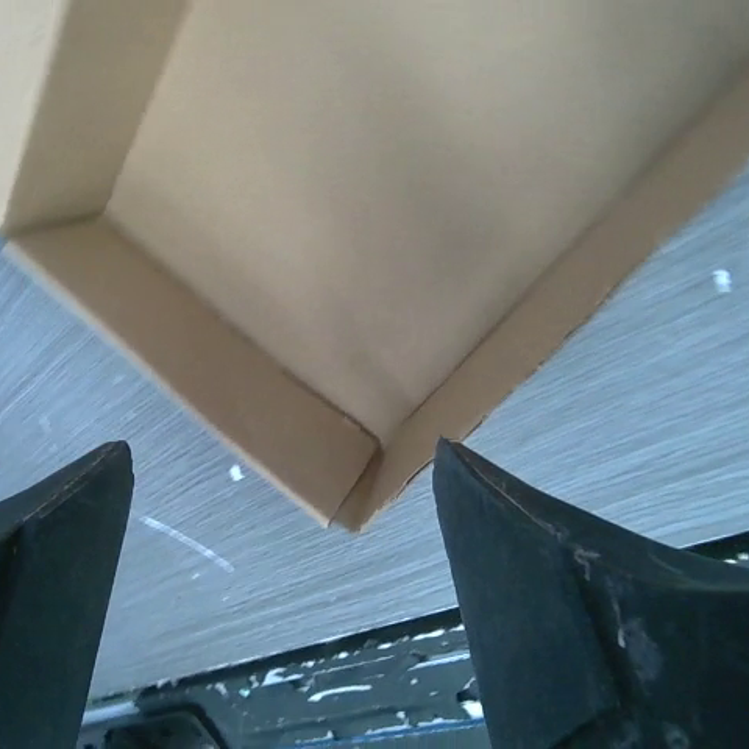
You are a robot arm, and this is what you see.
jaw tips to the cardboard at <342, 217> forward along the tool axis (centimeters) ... 13.2
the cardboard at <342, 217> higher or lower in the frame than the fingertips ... higher
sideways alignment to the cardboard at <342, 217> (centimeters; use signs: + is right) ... +2.5
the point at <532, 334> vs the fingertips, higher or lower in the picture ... higher
